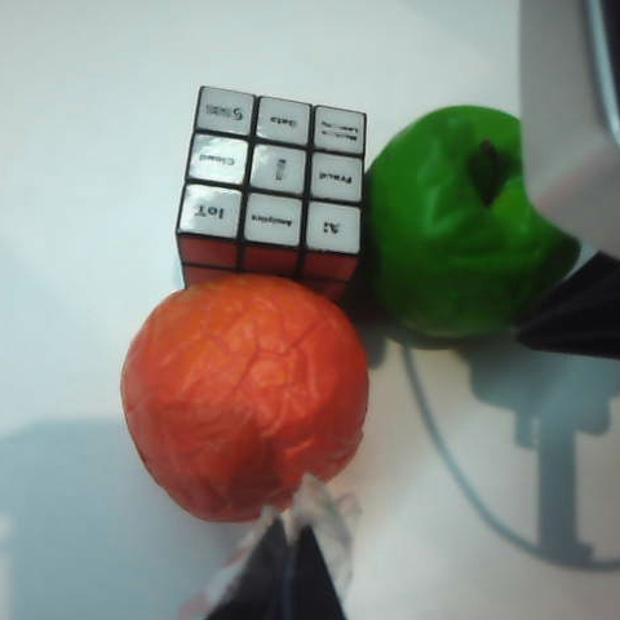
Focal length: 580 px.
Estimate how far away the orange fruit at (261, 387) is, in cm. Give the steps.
Actual span ≈ 6.7 cm
Edges: (132, 434), (362, 351)
Apparent span = √((362 − 132)² + (434 − 351)²) = 245 px
Distance = focal length × actual span ÷ apparent span = 580 × 6.7 ÷ 245 = 15.9 cm
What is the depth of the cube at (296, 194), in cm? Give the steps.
Actual span ≈ 5.5 cm
Edges: (185, 184), (361, 201)
Apparent span = √((361 − 185)² + (201 − 184)²) = 177 px
Distance = focal length × actual span ÷ apparent span = 580 × 5.5 ÷ 177 = 18.0 cm
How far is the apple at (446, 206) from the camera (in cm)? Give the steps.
Actual span ≈ 7.6 cm
Edges: (408, 126), (505, 327)
Apparent span = √((505 − 408)² + (327 − 126)²) = 223 px
Distance = focal length × actual span ÷ apparent span = 580 × 7.6 ÷ 223 = 19.8 cm
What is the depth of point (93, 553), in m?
0.188
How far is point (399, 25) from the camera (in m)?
0.299
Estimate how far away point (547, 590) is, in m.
0.212
